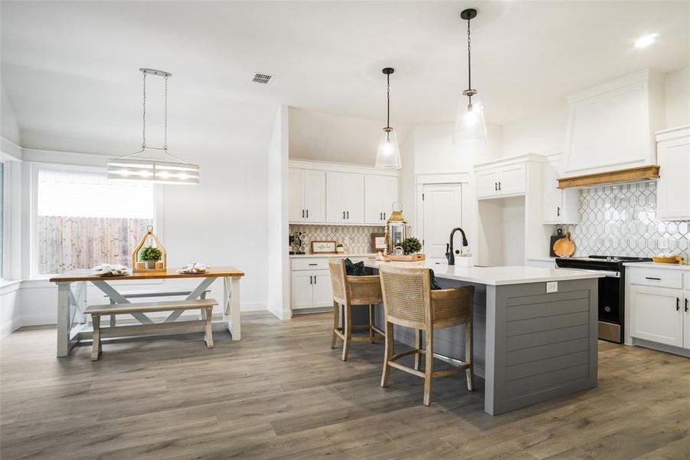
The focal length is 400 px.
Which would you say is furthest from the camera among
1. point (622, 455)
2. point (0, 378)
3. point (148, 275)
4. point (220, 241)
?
point (220, 241)

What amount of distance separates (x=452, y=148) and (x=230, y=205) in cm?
349

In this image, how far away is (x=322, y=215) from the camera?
20.6 ft

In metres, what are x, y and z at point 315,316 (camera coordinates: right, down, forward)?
(-0.41, 1.22, 5.71)

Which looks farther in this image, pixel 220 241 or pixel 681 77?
pixel 220 241

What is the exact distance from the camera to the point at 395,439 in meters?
2.19

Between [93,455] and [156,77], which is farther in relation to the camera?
[156,77]

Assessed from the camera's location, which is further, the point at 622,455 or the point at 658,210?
the point at 658,210

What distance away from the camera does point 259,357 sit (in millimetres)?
3723

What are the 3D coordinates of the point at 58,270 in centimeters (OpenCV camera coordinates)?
(-377, 53, 530)

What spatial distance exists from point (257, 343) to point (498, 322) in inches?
104

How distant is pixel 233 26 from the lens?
3.39 m

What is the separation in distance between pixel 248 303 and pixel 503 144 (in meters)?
4.70

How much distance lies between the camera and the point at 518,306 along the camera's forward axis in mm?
2547

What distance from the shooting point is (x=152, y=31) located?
345 centimetres

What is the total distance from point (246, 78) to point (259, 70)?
11.8 inches

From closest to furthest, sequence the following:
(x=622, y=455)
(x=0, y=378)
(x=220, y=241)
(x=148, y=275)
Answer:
1. (x=622, y=455)
2. (x=0, y=378)
3. (x=148, y=275)
4. (x=220, y=241)

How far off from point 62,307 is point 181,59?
2.64 meters

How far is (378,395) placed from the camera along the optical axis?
2.79m

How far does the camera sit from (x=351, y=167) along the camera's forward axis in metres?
6.46

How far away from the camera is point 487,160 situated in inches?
248

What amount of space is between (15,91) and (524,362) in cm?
585

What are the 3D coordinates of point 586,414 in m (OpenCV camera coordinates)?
(1.50, 1.14, 2.50)
